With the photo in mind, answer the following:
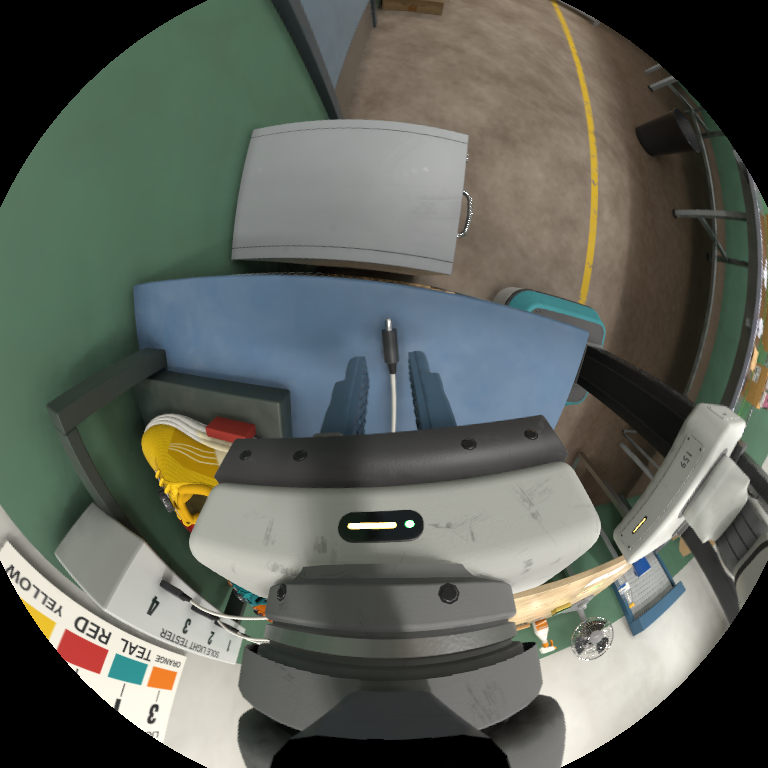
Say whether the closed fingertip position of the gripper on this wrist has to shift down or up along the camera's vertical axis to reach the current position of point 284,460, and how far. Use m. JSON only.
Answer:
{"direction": "down", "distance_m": 0.034}

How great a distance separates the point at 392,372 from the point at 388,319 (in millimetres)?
43

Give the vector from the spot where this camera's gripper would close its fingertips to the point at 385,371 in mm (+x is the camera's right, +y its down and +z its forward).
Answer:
(-1, 0, 50)

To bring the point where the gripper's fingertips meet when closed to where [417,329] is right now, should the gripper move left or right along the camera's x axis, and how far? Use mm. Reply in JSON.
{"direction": "right", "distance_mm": 24}

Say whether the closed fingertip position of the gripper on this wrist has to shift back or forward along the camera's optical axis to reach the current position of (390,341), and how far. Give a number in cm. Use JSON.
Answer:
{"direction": "forward", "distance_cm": 2.7}

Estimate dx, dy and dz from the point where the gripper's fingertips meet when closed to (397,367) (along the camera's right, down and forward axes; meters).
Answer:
(0.009, -0.003, 0.048)

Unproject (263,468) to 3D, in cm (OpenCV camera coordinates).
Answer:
(-3.7, 2.6, 6.9)

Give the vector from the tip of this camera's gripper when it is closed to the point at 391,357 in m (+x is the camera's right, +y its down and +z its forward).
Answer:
(0.003, -0.010, 0.032)

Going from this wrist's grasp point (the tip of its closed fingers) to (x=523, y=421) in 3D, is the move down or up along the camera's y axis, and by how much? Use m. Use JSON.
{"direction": "down", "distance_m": 0.023}

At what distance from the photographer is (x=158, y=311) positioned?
19.0cm

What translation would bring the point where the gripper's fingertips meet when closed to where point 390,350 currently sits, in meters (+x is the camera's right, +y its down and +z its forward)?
(0.002, -0.015, 0.030)

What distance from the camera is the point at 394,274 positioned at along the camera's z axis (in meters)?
0.95

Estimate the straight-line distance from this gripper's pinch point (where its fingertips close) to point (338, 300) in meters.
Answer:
0.07

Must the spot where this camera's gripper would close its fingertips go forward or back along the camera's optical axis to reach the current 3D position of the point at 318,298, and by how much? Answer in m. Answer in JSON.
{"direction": "forward", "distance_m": 0.026}

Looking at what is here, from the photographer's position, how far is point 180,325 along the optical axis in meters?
0.20

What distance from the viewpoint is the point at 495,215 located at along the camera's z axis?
82.5 cm

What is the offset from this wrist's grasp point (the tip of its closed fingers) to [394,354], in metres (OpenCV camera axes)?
(0.005, -0.012, 0.032)

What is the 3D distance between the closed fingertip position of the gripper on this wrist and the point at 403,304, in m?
0.06
